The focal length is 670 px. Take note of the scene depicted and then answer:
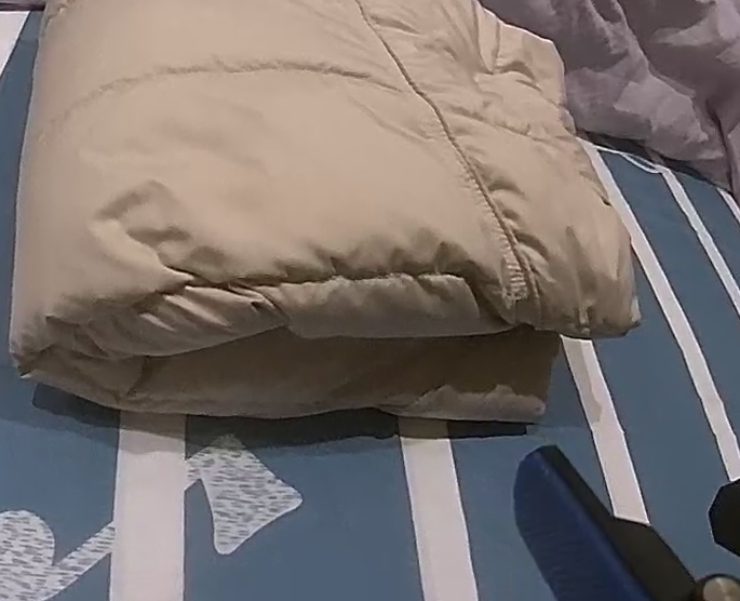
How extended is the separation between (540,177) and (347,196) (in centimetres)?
10.3

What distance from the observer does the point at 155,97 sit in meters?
0.230

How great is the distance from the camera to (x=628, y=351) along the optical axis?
1.452 ft

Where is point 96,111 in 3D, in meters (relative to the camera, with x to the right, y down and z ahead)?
(-0.101, -0.071, 0.227)

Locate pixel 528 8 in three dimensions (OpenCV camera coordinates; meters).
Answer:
(0.144, -0.244, 0.519)

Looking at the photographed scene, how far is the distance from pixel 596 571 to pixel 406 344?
0.647ft

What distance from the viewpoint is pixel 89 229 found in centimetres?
20.7

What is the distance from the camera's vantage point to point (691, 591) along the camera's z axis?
0.256 ft

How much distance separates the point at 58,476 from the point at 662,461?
350 mm

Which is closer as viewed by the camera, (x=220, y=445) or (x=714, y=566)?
(x=220, y=445)

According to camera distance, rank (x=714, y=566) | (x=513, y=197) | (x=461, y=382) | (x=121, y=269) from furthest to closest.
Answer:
(x=714, y=566) → (x=461, y=382) → (x=513, y=197) → (x=121, y=269)

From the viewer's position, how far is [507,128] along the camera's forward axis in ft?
0.994

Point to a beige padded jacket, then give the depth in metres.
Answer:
(313, 175), 0.227 metres

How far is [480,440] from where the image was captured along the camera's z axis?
33.8cm

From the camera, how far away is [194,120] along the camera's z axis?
0.228 meters

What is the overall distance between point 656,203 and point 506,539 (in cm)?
43.4

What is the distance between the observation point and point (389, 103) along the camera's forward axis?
0.265 meters

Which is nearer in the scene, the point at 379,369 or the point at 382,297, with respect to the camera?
the point at 382,297
